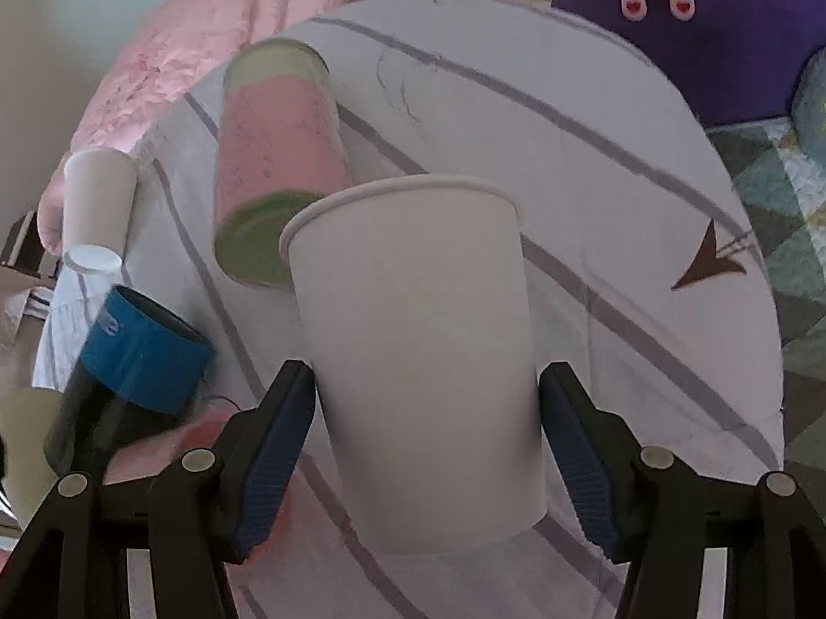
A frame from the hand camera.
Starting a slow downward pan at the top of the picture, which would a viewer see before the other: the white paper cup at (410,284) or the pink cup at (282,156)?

the pink cup

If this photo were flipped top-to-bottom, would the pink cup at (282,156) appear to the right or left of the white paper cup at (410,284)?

left

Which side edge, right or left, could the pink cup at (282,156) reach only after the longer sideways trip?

right

